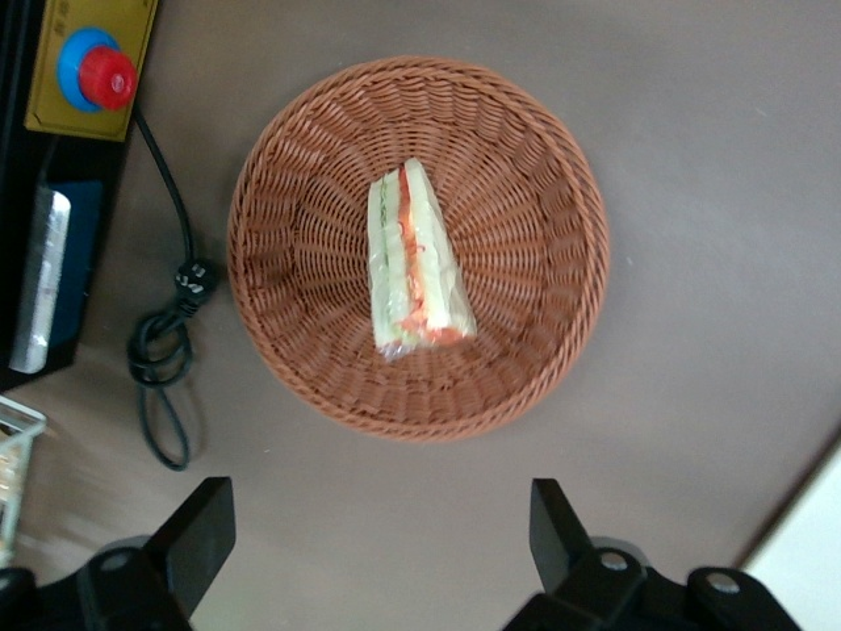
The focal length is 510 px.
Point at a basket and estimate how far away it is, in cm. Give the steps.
Location: (552, 330)
Edge pixels: (418, 57), (418, 439)
Span in the image = 439 - 57 = 382 px
Actual span ≈ 28.7 cm
Distance = focal length × actual span / span in the image = 510 × 28.7 / 382 = 38.3 cm
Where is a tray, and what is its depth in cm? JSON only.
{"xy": [808, 567], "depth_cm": 45.9}
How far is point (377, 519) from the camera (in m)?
0.51
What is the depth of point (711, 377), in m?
0.43
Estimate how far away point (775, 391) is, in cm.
42.6
